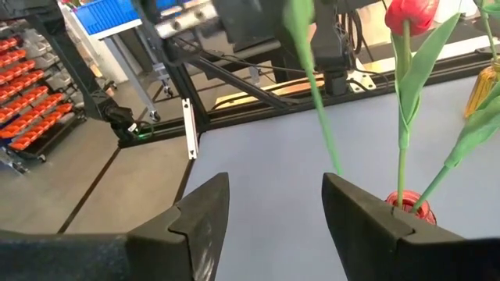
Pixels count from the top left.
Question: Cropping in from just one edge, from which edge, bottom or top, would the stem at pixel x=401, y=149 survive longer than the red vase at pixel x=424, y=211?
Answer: Bottom

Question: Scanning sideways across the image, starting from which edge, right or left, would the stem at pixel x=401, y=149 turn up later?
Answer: Left

